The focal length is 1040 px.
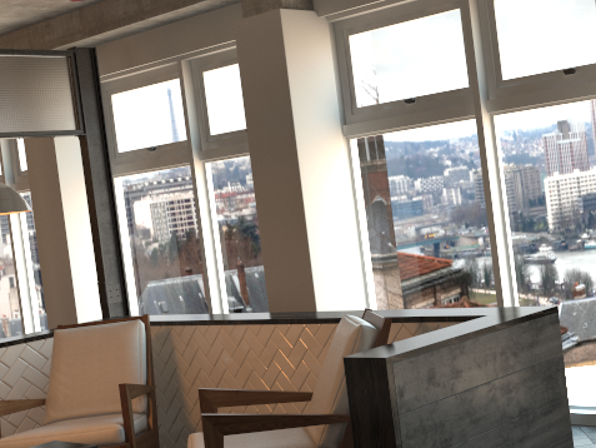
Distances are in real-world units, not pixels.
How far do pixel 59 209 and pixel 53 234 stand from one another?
239 millimetres

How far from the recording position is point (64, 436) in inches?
221

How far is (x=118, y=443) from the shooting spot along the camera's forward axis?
18.3ft

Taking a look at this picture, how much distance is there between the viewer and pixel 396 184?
22.2 ft

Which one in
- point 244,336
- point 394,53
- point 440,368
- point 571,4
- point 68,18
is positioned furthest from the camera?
point 68,18

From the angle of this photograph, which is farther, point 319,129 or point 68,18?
point 68,18

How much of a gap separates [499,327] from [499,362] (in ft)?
0.50

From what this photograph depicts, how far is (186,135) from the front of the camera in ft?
26.9

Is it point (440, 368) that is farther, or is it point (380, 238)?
point (380, 238)

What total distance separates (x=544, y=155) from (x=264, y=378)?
203 cm

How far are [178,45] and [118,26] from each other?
0.45 m

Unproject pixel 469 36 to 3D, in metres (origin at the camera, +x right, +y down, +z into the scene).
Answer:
(1.00, -1.11, 6.07)

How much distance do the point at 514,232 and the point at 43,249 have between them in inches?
176

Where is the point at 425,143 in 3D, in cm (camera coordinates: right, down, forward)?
(80, -51, 654)

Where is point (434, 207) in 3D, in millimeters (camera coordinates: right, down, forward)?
(860, -107, 6541)

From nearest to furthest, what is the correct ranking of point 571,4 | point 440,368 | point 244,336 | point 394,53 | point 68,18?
point 440,368 < point 571,4 < point 244,336 < point 394,53 < point 68,18

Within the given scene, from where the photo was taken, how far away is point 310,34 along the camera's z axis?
6.83 meters

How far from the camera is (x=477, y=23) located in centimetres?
608

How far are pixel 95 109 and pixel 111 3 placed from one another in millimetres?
791

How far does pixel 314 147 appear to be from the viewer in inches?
267

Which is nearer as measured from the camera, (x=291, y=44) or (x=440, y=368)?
(x=440, y=368)

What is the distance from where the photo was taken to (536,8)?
19.1 ft

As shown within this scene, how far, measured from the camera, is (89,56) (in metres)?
8.14
